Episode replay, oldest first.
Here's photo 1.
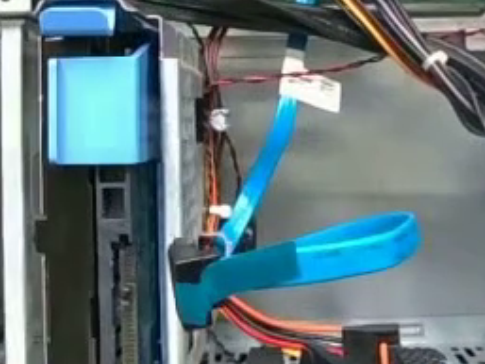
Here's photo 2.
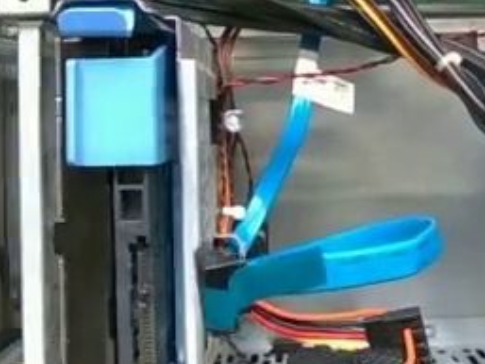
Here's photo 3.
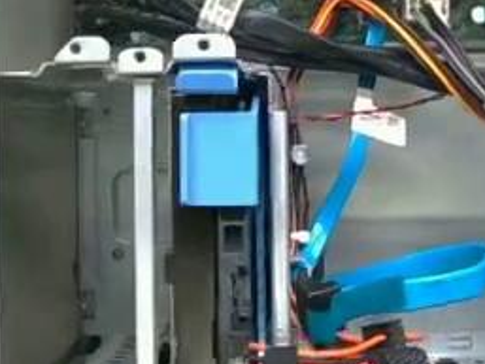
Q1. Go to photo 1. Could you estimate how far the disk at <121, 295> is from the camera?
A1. The camera's distance to the disk at <121, 295> comes out to 19.4 cm.

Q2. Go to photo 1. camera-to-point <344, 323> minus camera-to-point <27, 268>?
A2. The offset in depth of point <344, 323> relative to point <27, 268> is 15.2 cm.

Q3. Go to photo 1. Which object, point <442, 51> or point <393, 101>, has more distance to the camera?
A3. Ranking point <442, 51> and point <393, 101> by depth, the farther comes out as point <393, 101>.

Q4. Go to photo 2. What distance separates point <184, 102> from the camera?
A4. From the look of it, point <184, 102> is 19.2 cm from the camera.

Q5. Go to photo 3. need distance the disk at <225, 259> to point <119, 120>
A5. The segment joining the disk at <225, 259> and point <119, 120> has a length of 16.7 cm.

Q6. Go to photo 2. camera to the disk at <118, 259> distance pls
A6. Seen from the camera, the disk at <118, 259> lies at a depth of 19.1 cm.

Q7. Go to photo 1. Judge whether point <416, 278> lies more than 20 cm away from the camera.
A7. yes

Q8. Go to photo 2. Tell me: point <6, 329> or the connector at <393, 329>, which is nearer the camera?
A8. When point <6, 329> and the connector at <393, 329> are compared by distance to the camera, the closer is the connector at <393, 329>.

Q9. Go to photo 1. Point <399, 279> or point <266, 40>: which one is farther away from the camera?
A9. Of point <399, 279> and point <266, 40>, the camera is farther from point <399, 279>.

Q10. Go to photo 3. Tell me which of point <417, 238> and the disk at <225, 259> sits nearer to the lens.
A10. When point <417, 238> and the disk at <225, 259> are compared by distance to the camera, the closer is the disk at <225, 259>.

